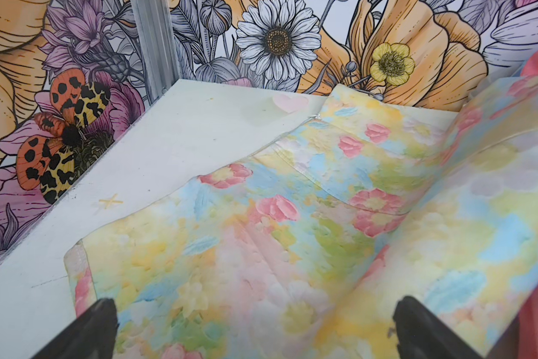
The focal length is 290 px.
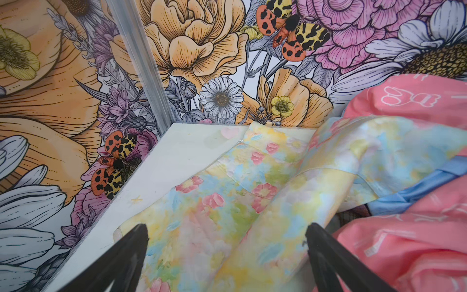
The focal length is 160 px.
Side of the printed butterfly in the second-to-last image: left.
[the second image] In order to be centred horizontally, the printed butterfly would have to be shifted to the left.
